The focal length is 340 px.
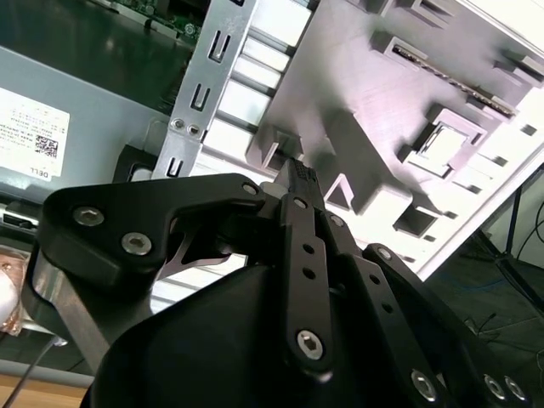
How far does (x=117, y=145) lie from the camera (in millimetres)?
167

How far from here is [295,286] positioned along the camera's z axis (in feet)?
0.26

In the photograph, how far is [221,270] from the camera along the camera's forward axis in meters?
0.42

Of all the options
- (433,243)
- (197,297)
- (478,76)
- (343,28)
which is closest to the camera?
(197,297)

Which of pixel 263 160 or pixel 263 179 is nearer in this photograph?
pixel 263 160

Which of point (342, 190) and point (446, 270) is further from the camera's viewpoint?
point (446, 270)

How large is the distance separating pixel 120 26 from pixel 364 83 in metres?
0.21

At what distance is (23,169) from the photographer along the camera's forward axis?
0.17 metres

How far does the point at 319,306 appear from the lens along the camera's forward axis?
76 millimetres

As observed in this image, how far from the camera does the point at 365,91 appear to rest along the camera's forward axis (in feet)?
1.02

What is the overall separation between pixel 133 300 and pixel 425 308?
8.2cm

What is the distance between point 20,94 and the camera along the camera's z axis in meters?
0.15

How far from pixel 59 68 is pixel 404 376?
17.3 centimetres

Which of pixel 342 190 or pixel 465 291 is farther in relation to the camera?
pixel 465 291

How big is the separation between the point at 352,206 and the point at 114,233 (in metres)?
0.18

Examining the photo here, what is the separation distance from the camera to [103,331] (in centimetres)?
6.7

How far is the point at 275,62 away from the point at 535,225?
154.2cm

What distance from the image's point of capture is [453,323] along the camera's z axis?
96mm

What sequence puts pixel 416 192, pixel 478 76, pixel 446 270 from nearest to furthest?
pixel 478 76, pixel 416 192, pixel 446 270

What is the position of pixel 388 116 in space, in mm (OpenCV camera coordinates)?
(114, -84, 325)

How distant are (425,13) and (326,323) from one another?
0.893ft

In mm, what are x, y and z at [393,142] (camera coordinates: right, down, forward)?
(125, -61, 341)

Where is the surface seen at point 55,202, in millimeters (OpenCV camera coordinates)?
(-48, 0, 75)
